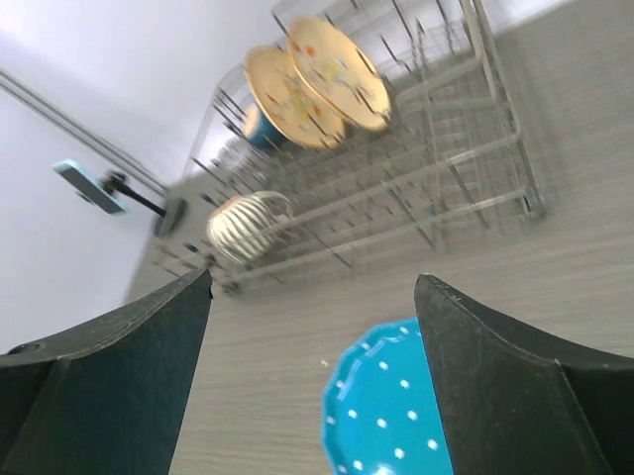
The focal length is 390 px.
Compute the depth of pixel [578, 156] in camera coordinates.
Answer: It's 44.1 centimetres away.
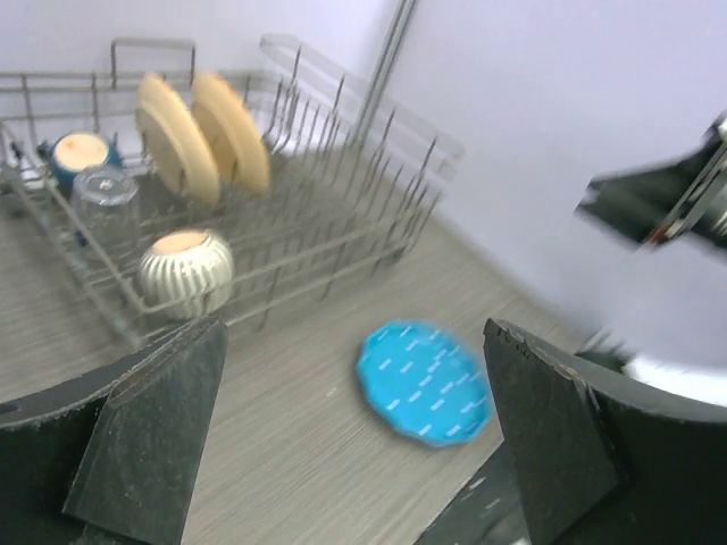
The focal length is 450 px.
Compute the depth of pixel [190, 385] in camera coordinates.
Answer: It's 11.8 centimetres away.
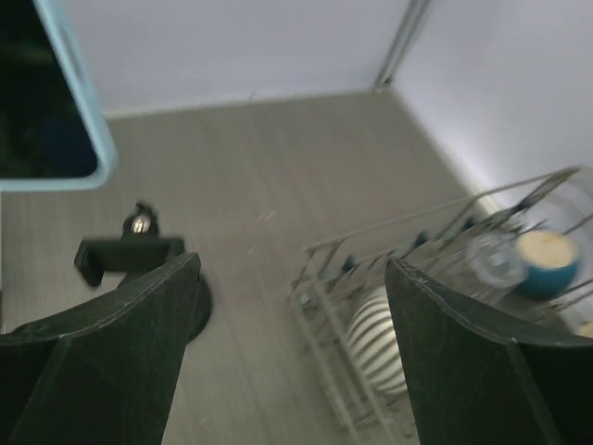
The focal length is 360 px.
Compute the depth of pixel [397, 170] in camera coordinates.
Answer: It's 63.8 centimetres away.
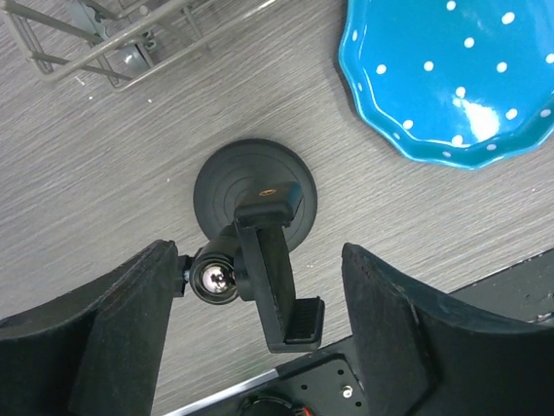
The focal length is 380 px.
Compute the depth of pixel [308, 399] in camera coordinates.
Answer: It's 39.6 centimetres away.
